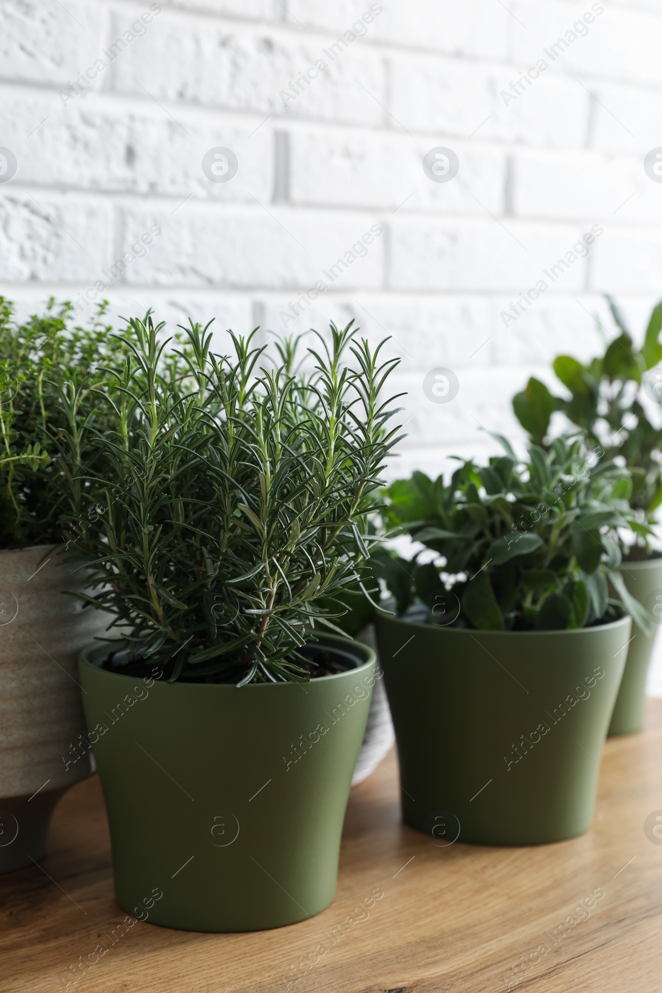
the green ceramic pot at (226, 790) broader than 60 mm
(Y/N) Y
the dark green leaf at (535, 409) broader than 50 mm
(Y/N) N
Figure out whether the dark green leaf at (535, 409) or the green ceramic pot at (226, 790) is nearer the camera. green ceramic pot
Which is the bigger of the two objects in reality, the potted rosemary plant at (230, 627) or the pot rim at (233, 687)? potted rosemary plant
